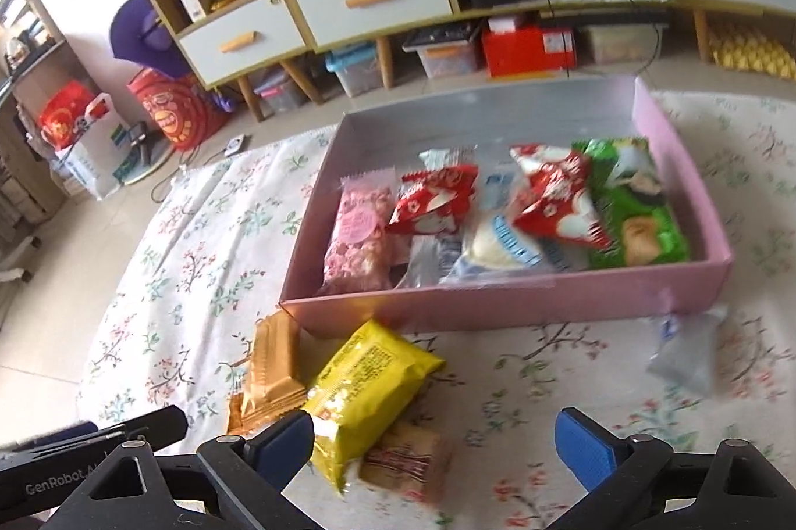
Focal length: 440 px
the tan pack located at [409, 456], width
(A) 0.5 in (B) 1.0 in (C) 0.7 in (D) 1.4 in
D
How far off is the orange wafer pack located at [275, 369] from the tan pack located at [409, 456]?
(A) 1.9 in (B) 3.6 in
B
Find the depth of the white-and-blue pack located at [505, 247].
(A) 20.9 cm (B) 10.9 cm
A
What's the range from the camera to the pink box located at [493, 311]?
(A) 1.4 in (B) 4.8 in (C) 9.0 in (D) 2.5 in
C
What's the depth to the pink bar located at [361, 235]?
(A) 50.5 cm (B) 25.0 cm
B
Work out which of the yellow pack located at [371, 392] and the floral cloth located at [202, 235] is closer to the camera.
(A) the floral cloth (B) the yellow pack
B
